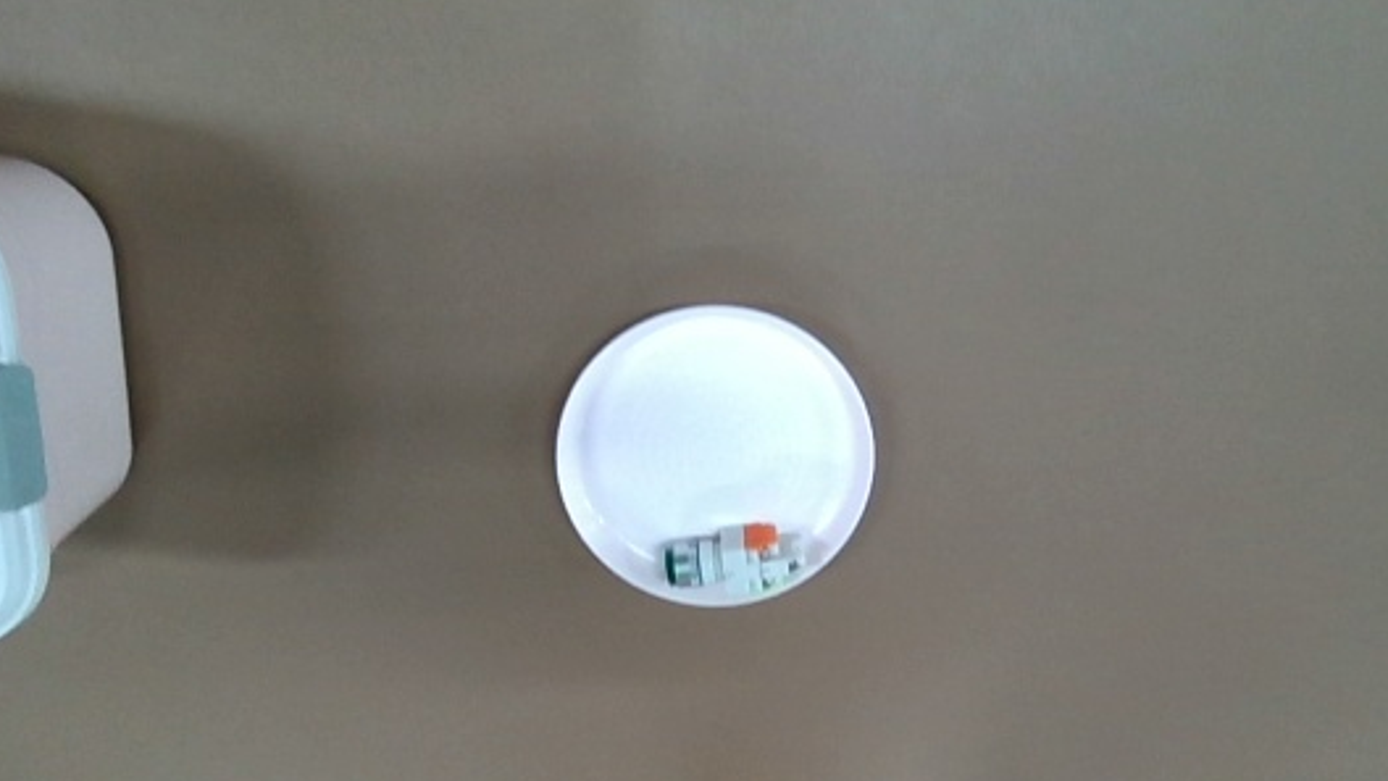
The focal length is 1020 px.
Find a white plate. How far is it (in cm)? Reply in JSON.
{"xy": [713, 419], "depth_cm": 59.3}
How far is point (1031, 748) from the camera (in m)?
0.696
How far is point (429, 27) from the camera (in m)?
0.513
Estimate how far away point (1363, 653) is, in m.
0.669
